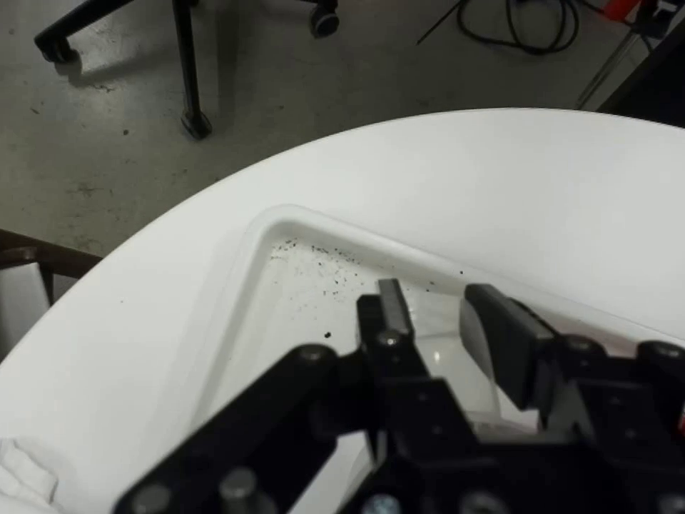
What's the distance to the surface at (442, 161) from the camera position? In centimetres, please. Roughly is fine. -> 40 cm.
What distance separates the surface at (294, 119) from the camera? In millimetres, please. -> 1245 mm.
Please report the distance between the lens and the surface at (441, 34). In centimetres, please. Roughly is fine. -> 126 cm.
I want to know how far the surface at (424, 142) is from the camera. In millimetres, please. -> 404 mm.
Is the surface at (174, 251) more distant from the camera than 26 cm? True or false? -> True.
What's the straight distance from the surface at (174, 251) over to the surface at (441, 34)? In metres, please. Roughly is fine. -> 1.08 m.
